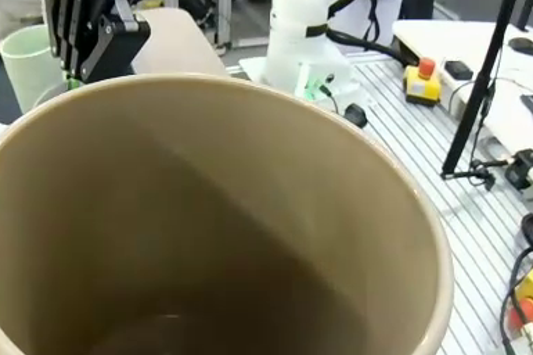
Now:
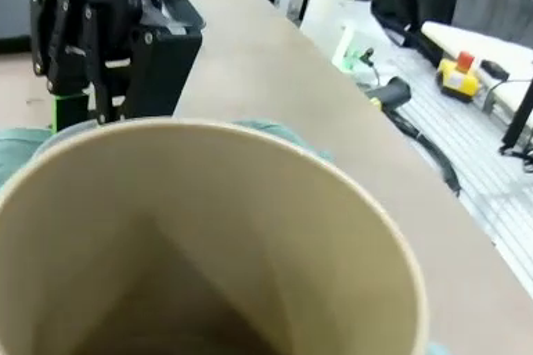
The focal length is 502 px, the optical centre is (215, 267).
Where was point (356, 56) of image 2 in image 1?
[316, 85]
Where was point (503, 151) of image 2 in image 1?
[443, 176]
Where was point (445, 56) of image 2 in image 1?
[411, 59]
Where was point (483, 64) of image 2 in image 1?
[447, 66]
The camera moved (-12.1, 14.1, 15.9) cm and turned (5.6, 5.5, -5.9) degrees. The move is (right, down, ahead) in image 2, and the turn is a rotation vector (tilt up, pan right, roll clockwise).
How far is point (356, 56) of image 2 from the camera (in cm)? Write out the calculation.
Match in image 1: (316, 85)
Lens distortion: too large to triangulate
Depth by eye ≈ 86.9 cm
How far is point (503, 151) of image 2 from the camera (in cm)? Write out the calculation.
Match in image 1: (443, 176)
Lens distortion: too large to triangulate
Depth by eye ≈ 67.5 cm
